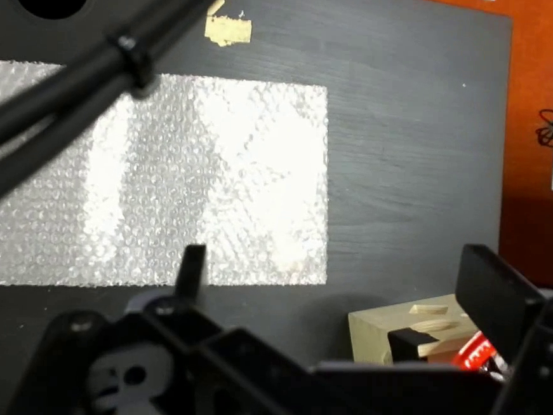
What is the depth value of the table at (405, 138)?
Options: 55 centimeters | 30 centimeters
55 centimeters
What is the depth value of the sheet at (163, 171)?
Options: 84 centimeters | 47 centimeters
47 centimeters
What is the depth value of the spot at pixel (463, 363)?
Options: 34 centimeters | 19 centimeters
34 centimeters
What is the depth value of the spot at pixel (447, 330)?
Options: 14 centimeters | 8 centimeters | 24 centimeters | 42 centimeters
42 centimeters
